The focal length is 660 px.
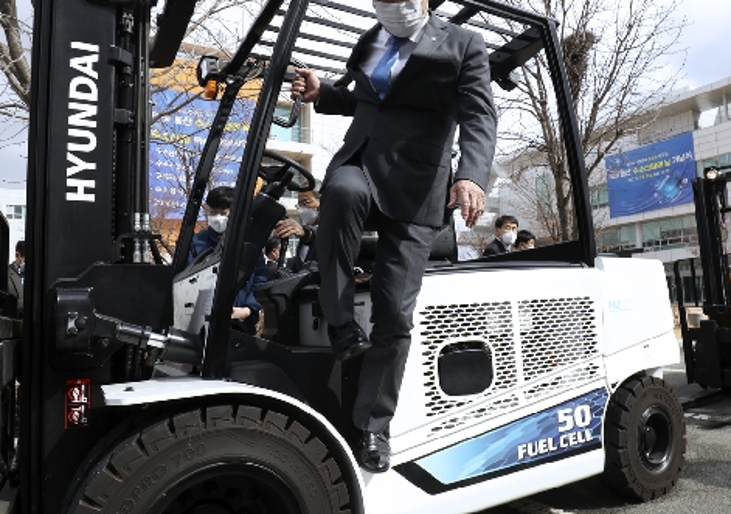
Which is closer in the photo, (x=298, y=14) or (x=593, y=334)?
(x=298, y=14)

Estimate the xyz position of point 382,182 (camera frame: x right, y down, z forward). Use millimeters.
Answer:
(72, -305, 2692)

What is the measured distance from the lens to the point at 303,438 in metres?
2.42

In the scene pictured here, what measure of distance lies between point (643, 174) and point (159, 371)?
4579 centimetres

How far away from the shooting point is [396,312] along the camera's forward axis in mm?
2637

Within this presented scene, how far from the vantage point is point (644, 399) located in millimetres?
3643

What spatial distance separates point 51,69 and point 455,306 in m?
1.88

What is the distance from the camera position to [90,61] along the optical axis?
250cm

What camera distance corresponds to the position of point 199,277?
288cm

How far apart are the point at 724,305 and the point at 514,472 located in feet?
17.9

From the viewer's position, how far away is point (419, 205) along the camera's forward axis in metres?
2.72

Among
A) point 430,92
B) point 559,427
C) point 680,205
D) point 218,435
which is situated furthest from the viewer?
point 680,205

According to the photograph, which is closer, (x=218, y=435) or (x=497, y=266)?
(x=218, y=435)

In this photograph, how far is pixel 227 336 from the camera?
8.32ft

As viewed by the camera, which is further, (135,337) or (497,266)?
(497,266)

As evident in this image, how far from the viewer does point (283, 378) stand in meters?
2.70

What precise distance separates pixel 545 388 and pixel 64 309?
219 cm

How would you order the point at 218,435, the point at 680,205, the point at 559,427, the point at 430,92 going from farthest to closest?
the point at 680,205, the point at 559,427, the point at 430,92, the point at 218,435

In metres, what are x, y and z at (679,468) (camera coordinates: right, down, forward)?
(1.89, 1.27, 3.83)

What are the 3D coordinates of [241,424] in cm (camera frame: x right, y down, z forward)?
(-43, 59, 232)

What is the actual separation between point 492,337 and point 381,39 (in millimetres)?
1473

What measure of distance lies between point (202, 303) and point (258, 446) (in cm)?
79

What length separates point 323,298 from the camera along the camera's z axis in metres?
2.63
